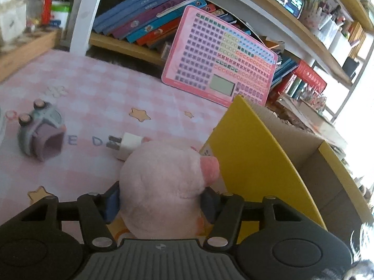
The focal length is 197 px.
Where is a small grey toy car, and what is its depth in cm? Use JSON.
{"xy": [40, 132], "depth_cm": 16.4}
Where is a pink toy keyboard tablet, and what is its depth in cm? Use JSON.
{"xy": [221, 61], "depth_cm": 45.7}
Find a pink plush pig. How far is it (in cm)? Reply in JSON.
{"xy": [166, 184], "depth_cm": 11.1}
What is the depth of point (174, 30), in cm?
46.8
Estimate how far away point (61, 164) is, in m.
0.189
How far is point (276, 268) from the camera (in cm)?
4.0
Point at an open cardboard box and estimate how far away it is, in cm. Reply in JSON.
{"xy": [252, 148], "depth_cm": 16.0}
